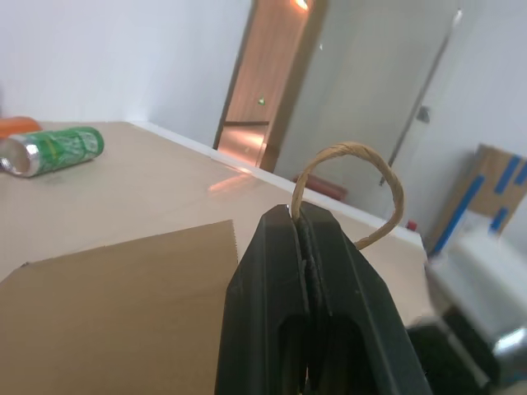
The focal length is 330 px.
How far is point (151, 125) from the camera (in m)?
0.901
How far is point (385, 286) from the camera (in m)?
0.063
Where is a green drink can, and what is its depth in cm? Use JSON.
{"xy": [52, 149], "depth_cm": 43.7}
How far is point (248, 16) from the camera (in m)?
1.209
